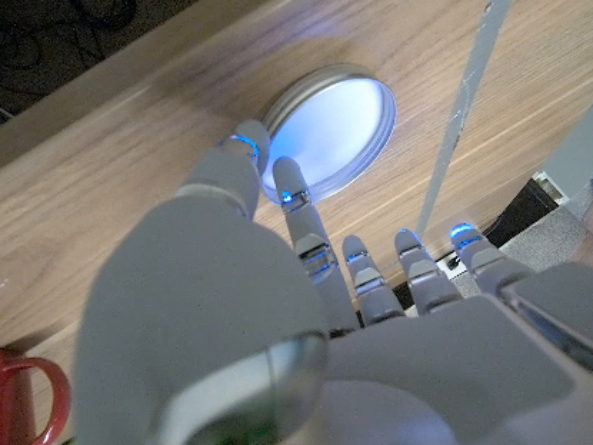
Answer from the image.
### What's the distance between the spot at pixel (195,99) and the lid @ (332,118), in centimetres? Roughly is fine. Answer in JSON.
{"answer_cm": 7}

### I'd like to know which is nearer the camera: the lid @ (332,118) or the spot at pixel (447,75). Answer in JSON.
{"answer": "lid @ (332,118)"}

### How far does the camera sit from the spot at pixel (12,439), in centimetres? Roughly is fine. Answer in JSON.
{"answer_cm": 18}

